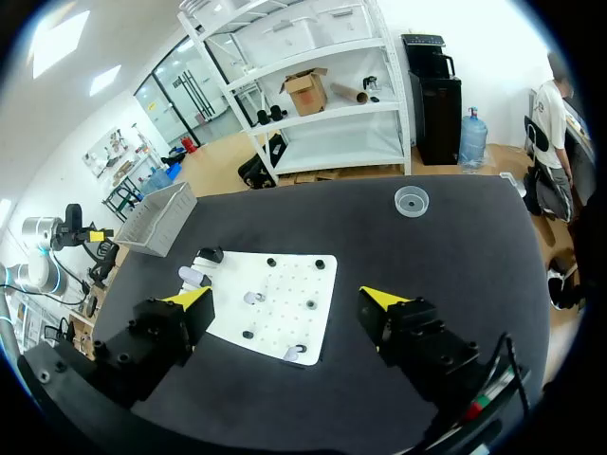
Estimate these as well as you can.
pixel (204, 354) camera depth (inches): 9.9
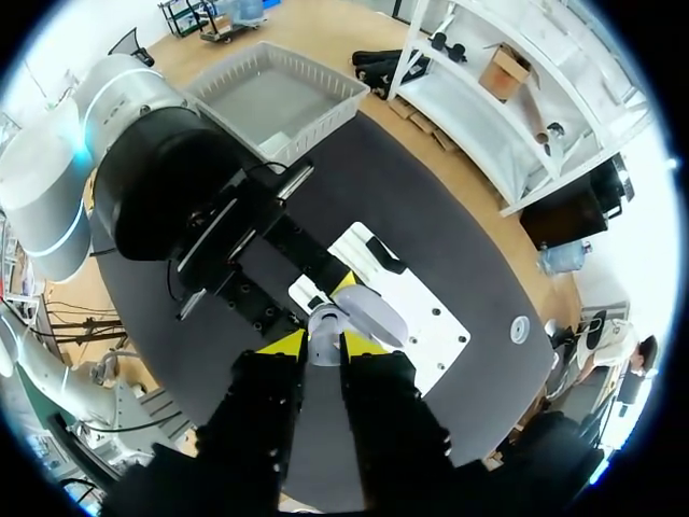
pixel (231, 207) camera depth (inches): 4.7
